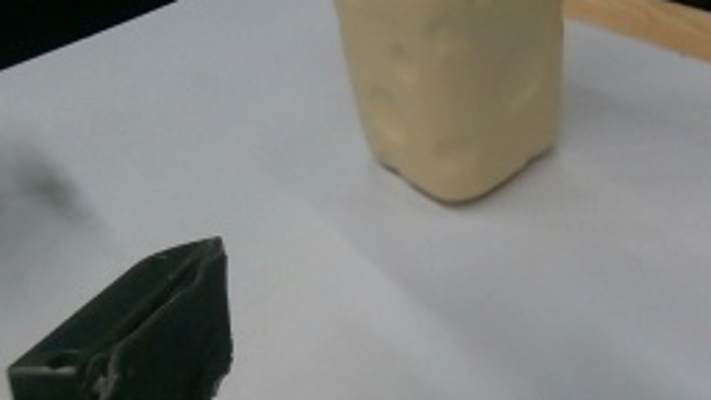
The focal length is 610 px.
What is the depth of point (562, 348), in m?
0.234
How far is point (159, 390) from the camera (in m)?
0.072
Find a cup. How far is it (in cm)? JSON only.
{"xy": [451, 45], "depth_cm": 23.4}
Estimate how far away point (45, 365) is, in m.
0.060
